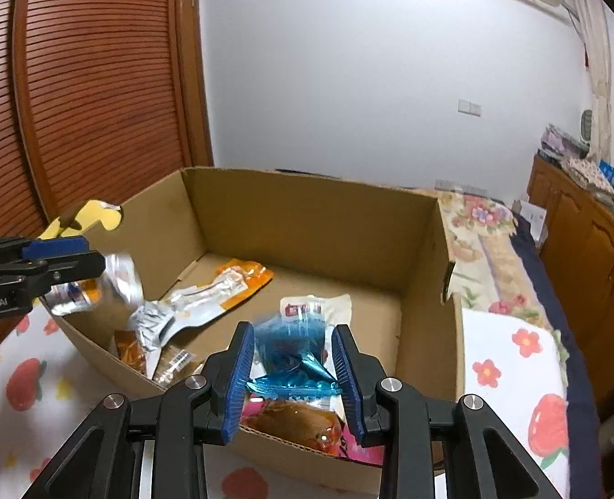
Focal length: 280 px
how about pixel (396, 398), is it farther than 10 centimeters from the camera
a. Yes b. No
b
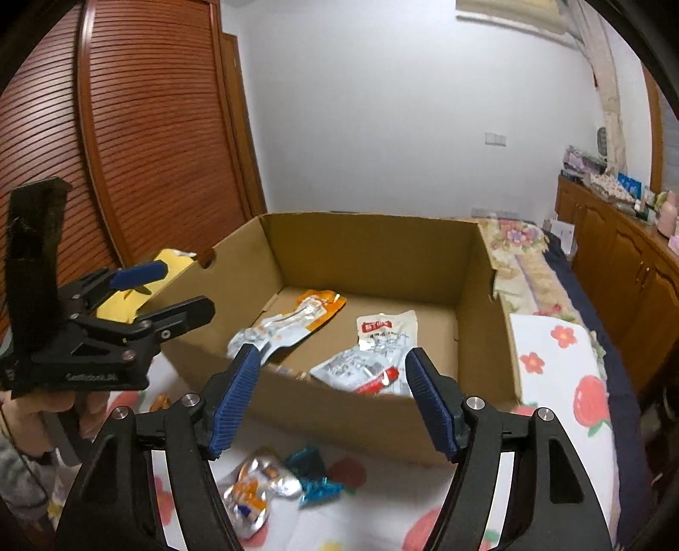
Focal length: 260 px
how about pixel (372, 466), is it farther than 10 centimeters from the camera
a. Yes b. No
a
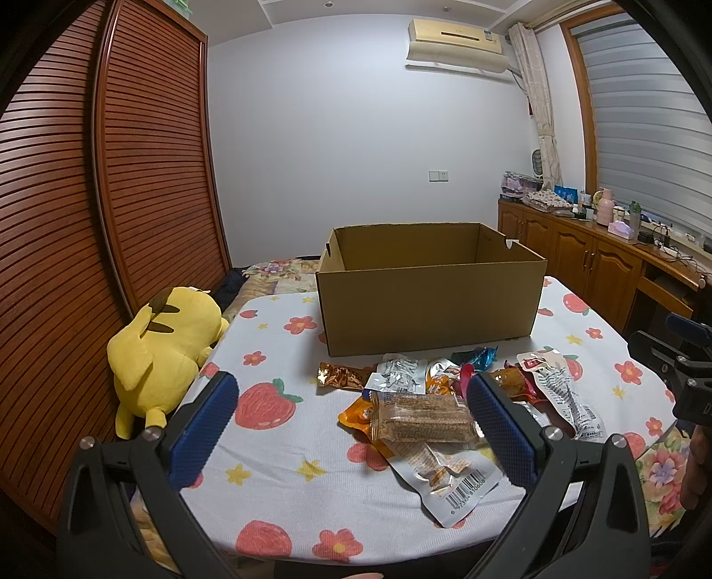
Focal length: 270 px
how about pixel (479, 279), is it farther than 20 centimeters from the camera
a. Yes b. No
a
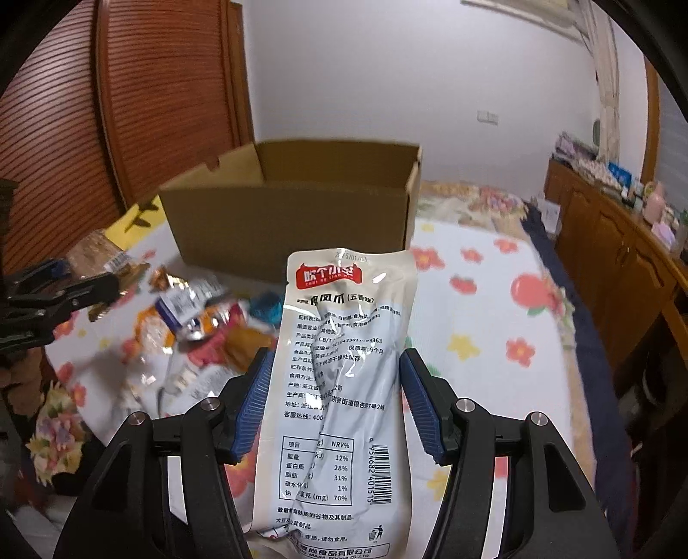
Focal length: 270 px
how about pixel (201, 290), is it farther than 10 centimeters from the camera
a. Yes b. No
a
